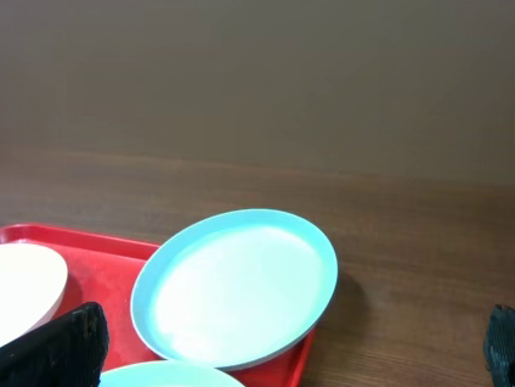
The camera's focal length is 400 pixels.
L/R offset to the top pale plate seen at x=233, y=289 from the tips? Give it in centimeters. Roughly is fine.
Left by 6 cm
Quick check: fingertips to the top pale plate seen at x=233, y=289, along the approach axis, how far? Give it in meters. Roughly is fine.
0.22 m
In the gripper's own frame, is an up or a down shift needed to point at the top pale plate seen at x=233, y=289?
Down
